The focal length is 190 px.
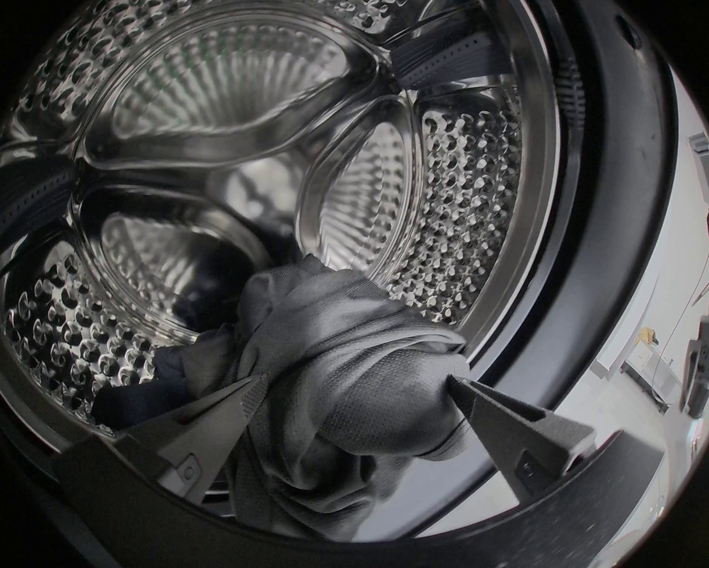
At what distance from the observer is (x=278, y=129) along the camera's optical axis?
150 millimetres

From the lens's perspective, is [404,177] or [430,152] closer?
[430,152]

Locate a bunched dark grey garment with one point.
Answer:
(355, 354)

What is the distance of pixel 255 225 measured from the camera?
189mm

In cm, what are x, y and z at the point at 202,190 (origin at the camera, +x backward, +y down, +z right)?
(-14.7, -9.2, -14.8)

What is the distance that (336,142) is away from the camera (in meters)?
0.187

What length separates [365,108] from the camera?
18.2 centimetres

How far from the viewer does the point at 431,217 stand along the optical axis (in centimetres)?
24.8

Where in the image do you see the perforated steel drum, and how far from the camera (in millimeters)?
[465, 186], 193 millimeters

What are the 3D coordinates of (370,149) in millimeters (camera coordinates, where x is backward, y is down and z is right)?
(-221, -178, 23)

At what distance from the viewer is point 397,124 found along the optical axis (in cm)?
20.8

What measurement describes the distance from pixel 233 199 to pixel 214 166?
3.8 cm

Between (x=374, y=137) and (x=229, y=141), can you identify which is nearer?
(x=229, y=141)

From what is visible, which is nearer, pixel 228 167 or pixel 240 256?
pixel 228 167

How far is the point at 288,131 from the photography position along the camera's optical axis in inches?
6.12

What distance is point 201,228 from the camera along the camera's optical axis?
0.165 metres

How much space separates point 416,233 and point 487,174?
0.127m

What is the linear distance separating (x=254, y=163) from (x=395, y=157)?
0.193 meters

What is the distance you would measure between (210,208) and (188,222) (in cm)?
2.9
